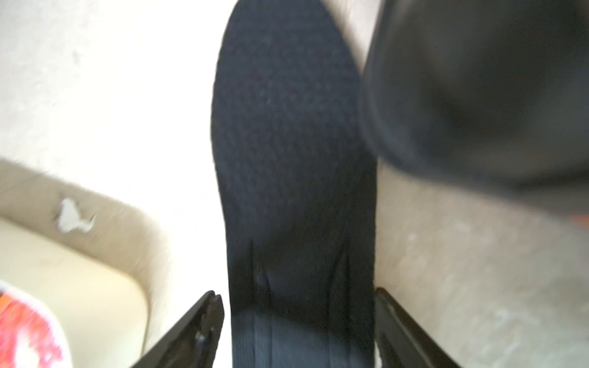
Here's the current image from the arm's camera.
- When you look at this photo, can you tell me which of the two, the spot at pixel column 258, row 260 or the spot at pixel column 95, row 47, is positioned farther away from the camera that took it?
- The spot at pixel column 95, row 47.
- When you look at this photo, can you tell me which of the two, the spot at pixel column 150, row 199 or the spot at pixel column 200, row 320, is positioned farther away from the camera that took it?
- The spot at pixel column 150, row 199.
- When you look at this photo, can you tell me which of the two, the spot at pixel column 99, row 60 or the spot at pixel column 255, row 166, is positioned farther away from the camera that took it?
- The spot at pixel column 99, row 60.
